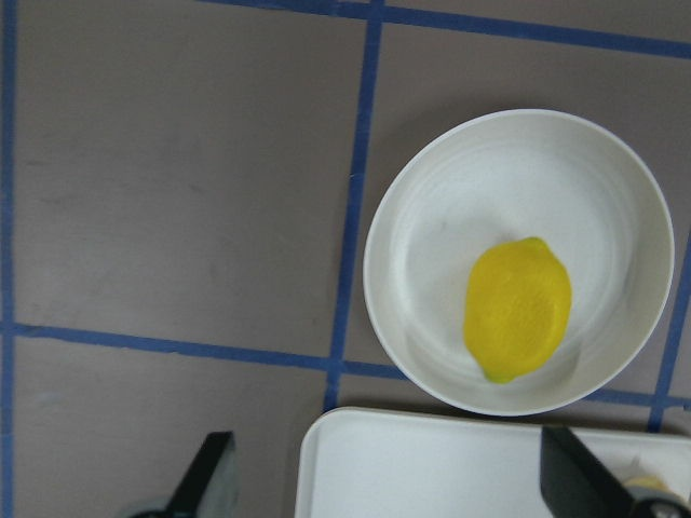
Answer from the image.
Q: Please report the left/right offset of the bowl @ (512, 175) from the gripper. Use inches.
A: 3.8 inches to the right or so.
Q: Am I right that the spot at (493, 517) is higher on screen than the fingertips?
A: No.
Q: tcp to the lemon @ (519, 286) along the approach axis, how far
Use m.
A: Still 0.138 metres.
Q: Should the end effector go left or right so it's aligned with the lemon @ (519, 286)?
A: right
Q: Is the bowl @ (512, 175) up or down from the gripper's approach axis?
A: Move the gripper up.
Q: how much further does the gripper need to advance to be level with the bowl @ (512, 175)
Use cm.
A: About 18.6 centimetres.
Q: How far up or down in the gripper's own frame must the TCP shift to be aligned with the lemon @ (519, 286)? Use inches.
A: You'd move 1.0 inches up.
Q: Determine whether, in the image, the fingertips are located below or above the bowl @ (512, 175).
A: In the image, the fingertips are below the bowl @ (512, 175).
